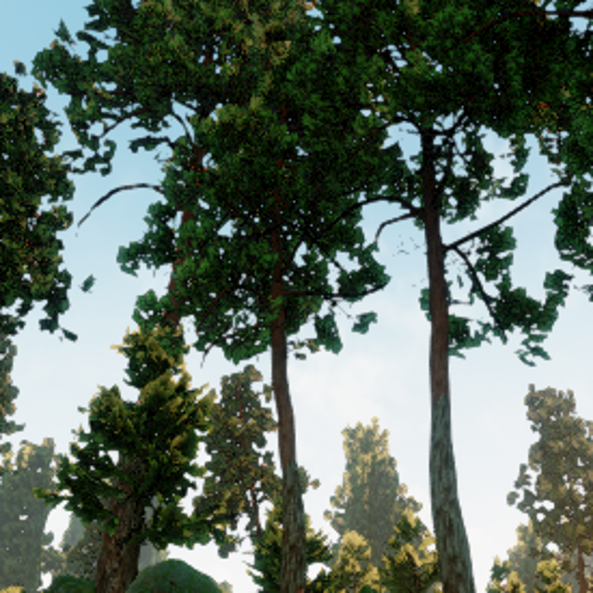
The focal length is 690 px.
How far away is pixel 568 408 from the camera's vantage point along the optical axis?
72.7m

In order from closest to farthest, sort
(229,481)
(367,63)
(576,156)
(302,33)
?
(576,156)
(367,63)
(302,33)
(229,481)

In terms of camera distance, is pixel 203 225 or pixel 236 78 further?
pixel 236 78

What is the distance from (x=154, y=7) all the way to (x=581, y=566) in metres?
62.5

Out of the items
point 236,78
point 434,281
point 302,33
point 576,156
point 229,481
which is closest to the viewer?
point 576,156

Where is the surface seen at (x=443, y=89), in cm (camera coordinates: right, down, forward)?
(436, -604, 2010)

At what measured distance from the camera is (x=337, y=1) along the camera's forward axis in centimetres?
2331

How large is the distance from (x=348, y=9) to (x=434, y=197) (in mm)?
6436

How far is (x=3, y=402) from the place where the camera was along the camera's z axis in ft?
222

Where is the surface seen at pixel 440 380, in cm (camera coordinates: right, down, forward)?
(411, 235, 1898)

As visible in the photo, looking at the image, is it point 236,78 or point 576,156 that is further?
point 236,78

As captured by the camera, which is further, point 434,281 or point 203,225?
point 434,281

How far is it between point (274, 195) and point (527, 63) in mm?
8965

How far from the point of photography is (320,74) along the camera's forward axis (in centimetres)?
2115

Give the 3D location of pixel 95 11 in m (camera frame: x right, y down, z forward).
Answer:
(-13.40, -19.34, 48.91)

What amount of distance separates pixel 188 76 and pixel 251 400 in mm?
32807

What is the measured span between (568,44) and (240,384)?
53.5 meters

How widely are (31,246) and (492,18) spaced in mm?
22851

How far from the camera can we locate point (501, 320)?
2318cm

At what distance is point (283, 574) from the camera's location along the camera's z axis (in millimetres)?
16726

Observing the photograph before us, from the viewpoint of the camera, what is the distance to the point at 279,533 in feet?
103

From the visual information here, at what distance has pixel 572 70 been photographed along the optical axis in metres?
18.7

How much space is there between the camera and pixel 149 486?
95.9 feet
